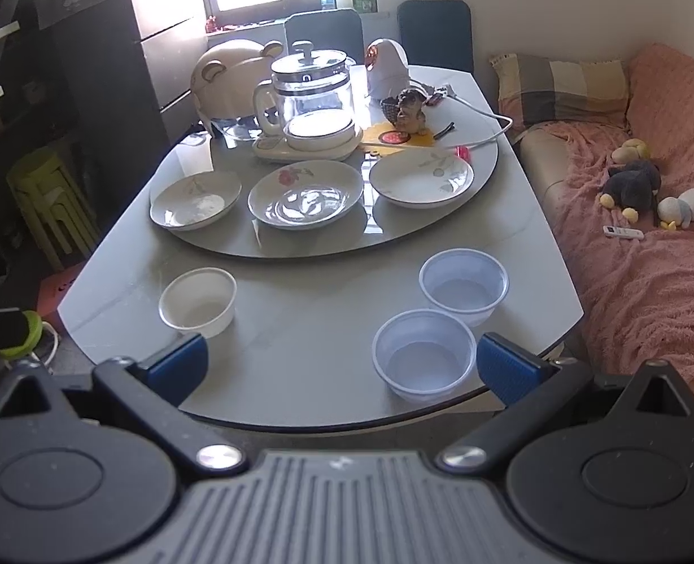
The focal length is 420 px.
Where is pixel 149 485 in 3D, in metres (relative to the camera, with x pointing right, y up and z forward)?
(-0.027, -0.029, 0.048)

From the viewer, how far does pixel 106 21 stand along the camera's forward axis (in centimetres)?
127.9

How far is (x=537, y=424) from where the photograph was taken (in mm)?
67

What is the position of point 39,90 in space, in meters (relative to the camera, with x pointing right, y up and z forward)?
(-1.821, 1.069, 1.767)

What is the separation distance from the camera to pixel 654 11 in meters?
1.32

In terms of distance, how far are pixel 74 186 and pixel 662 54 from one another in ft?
9.39

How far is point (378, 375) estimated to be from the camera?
0.49 m

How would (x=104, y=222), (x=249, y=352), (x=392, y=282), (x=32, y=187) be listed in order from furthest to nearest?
1. (x=104, y=222)
2. (x=32, y=187)
3. (x=392, y=282)
4. (x=249, y=352)

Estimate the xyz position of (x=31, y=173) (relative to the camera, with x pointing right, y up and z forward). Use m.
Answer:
(-1.372, 0.429, 1.393)

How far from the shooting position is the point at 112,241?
74.7 cm

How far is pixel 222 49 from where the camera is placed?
82.6 cm

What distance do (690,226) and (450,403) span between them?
1228mm

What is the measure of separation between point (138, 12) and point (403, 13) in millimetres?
1181

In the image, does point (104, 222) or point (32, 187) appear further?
point (104, 222)

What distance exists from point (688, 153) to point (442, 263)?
1391 millimetres

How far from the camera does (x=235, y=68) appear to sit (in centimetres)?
81.4

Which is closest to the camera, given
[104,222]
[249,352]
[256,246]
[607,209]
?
[249,352]

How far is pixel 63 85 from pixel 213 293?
2127mm

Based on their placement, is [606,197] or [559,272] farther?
[606,197]

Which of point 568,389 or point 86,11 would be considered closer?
point 568,389

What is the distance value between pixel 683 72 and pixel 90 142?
2837mm

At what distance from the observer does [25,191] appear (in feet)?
4.67

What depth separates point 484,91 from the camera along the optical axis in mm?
1848
